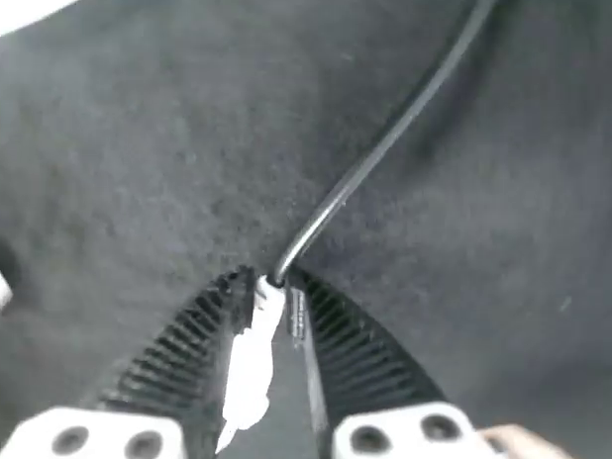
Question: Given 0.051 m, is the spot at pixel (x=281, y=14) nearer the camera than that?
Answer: No.

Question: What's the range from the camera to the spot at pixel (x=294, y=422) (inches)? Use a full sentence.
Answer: The spot at pixel (x=294, y=422) is at a depth of 8.0 in.

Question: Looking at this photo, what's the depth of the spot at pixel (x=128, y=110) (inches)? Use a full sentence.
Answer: The spot at pixel (x=128, y=110) lies at roughly 5.4 in from the camera.

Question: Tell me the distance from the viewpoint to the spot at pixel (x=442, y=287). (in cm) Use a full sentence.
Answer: The estimated depth of the spot at pixel (x=442, y=287) from the camera is 16.5 cm.

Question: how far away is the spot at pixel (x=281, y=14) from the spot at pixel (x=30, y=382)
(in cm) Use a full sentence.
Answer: Measured in 3D, the distance from the spot at pixel (x=30, y=382) to the spot at pixel (x=281, y=14) is 18.7 cm.

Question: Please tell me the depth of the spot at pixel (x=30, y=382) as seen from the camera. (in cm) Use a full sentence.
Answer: The estimated depth of the spot at pixel (x=30, y=382) from the camera is 19.8 cm.

